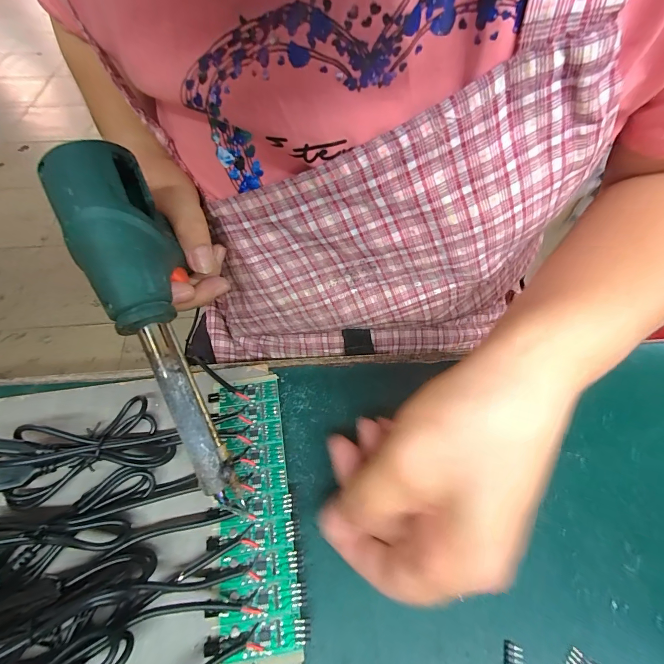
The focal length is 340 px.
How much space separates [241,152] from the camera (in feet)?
0.664

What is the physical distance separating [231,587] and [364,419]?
0.106 meters

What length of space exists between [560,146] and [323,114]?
0.395 feet

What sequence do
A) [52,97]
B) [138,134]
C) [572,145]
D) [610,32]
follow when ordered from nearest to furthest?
[610,32]
[572,145]
[138,134]
[52,97]

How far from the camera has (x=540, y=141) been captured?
0.175m

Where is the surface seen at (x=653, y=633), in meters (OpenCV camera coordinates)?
(0.160, 0.151, 0.175)

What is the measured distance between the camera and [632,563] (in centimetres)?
19.3

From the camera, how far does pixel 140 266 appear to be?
146mm

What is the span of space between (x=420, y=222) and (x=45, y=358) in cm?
132.1

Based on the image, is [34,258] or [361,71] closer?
[361,71]

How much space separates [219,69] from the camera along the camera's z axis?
0.542ft

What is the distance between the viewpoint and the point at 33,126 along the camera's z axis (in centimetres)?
161.9

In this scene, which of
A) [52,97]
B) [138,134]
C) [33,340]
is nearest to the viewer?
[138,134]

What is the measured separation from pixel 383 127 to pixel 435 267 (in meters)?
0.094

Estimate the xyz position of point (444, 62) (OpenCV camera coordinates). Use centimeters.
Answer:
(5.0, -12.2, 15.9)

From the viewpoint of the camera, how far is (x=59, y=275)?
1.227 metres

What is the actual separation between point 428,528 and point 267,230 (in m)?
0.192

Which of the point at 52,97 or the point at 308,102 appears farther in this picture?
the point at 52,97

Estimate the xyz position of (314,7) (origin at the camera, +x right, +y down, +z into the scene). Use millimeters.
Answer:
(-8, -130, 137)

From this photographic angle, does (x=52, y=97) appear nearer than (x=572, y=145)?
No

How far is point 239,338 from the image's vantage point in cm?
36.1

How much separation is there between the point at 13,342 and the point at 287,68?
1366mm

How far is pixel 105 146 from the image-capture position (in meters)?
0.149
